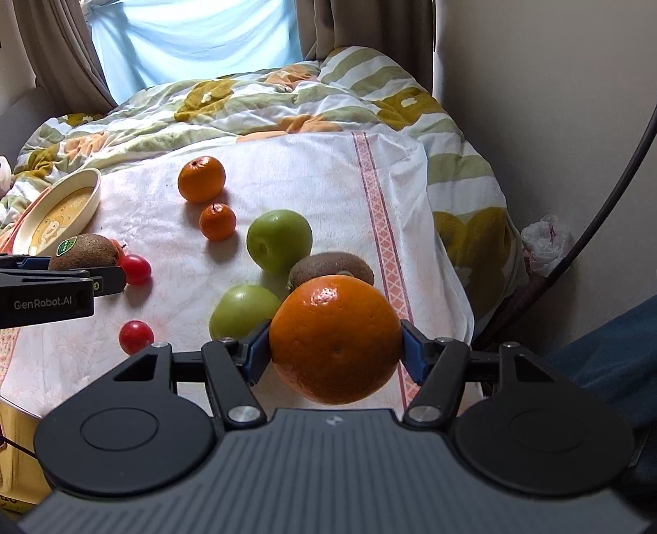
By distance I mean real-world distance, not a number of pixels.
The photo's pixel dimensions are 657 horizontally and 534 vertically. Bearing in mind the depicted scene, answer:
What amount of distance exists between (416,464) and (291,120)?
2.867ft

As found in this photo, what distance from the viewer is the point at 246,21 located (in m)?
1.159

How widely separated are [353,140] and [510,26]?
725mm

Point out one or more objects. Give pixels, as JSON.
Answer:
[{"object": "dark cable", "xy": [614, 200]}]

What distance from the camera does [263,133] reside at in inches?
30.52

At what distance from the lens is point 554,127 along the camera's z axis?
0.555 metres

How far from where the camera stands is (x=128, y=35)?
3.474 feet

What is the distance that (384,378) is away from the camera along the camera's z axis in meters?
0.114

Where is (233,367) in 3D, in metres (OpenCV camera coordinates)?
(-0.027, 0.032, 0.078)

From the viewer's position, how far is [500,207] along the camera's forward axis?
0.525 metres

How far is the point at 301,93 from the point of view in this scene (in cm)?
84.9

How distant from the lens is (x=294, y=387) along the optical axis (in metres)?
0.117

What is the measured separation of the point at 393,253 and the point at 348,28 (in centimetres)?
115.7

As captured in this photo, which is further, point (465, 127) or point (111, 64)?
point (111, 64)

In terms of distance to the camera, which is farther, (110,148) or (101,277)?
(110,148)

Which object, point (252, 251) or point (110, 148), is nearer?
point (252, 251)

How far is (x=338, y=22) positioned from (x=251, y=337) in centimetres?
127.4

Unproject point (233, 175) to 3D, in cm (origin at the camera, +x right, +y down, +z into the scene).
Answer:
(-12.5, -9.9, 36.7)
